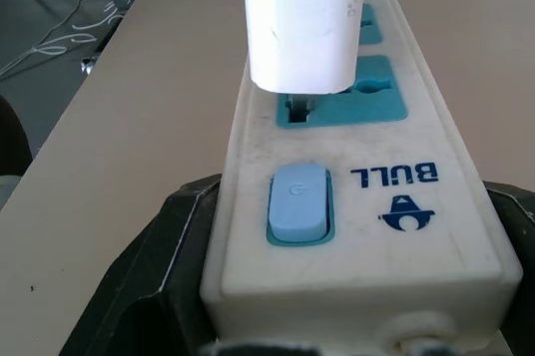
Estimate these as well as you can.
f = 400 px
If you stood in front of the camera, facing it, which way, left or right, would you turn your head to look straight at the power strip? left
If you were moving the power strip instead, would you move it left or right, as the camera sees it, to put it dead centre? left
